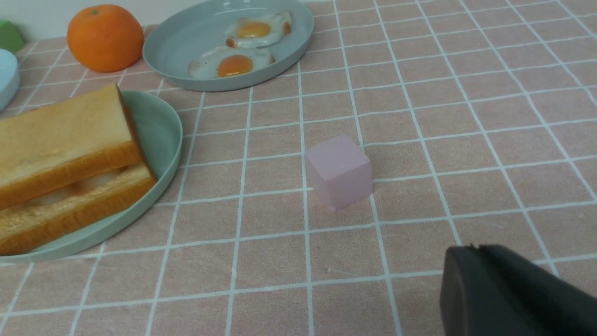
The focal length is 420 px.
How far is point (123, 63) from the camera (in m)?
0.463
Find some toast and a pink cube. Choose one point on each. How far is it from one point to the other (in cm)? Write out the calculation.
Toast: at (42, 220), depth ≈ 29.2 cm
Pink cube: at (338, 167), depth ≈ 27.6 cm
Offset in the image plane ≈ 20.5 cm
Depth offset = 29.2 − 27.6 = 1.6 cm
Total distance = √(offset in the image plane² + depth offset²) = √(20.5² + 1.6²) = 20.6 cm
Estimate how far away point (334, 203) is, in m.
0.287
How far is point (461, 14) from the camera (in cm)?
46.8
